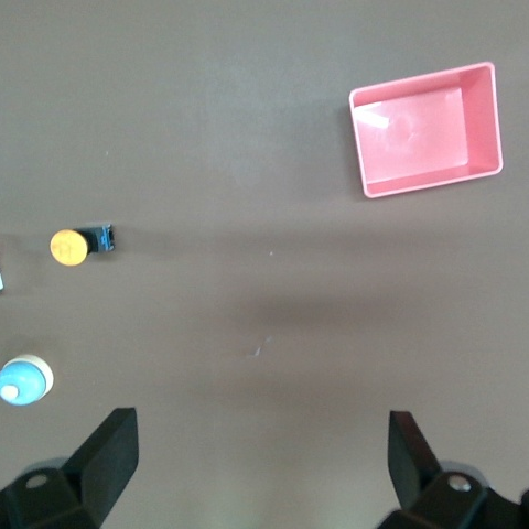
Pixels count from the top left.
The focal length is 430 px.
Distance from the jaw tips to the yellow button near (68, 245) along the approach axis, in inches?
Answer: 11.9 inches.
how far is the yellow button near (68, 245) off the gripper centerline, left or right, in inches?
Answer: Left: 9.1 inches.
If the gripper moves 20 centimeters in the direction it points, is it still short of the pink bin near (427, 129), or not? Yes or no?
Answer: Yes.
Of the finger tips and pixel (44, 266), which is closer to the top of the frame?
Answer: Pixel (44, 266).
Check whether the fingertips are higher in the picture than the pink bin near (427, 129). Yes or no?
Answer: No.
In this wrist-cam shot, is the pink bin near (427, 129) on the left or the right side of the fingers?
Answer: Right.
